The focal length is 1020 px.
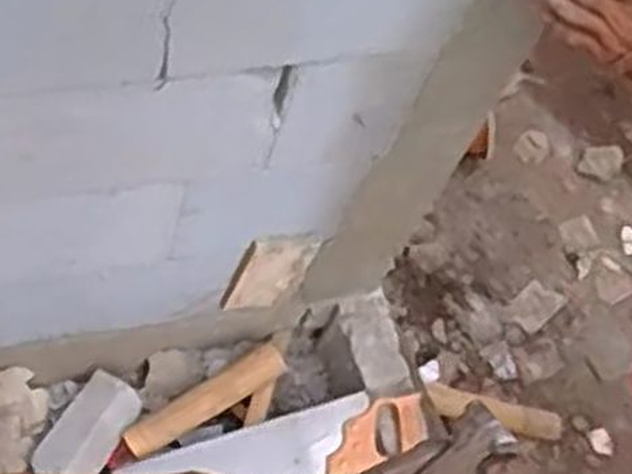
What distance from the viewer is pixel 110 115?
1.07 metres

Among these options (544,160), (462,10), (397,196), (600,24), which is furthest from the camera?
(544,160)

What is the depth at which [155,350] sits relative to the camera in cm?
160.5

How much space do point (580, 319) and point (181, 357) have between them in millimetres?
881

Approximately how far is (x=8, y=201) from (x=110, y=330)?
1.404 ft

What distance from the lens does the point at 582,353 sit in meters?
2.10

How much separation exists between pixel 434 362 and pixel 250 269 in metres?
0.64

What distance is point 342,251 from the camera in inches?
57.98

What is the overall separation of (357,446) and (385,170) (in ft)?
1.46

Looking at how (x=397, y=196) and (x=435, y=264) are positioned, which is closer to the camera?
(x=397, y=196)

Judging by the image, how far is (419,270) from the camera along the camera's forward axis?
81.66 inches

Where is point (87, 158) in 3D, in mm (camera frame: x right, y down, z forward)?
(-255, -89, 1122)

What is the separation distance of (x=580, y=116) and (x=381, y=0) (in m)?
1.42

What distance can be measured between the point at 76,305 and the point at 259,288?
0.903ft

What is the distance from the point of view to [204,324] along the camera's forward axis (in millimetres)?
1581

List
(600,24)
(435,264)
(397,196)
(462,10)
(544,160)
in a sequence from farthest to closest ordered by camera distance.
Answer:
(544,160), (435,264), (397,196), (462,10), (600,24)

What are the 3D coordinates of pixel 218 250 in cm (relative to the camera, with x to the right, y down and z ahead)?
(-13.5, 1.8, 139.9)

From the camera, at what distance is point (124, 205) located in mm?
1235

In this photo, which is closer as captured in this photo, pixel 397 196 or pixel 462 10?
pixel 462 10

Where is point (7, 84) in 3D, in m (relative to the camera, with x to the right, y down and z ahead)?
(-0.298, -0.150, 0.967)

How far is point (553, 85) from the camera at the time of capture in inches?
94.08

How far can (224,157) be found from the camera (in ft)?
3.96
